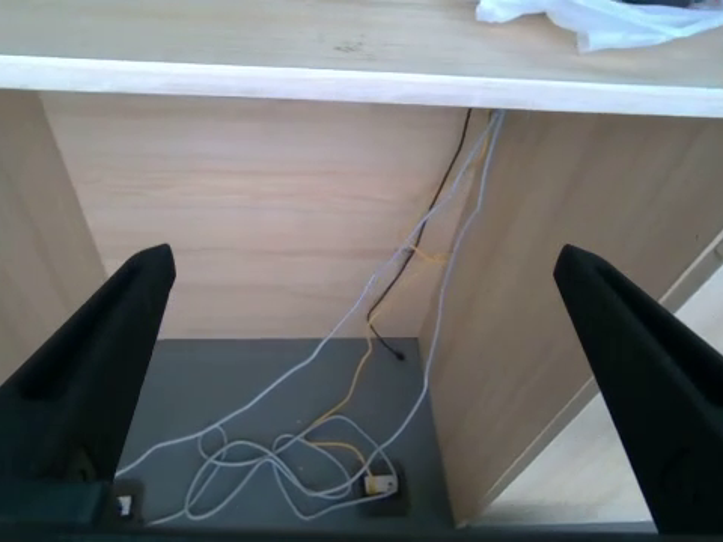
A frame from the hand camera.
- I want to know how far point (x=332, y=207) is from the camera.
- Roughly 95.6 cm.
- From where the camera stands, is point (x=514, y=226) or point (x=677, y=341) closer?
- Point (x=677, y=341).
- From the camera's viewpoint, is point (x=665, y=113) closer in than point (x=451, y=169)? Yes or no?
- Yes.
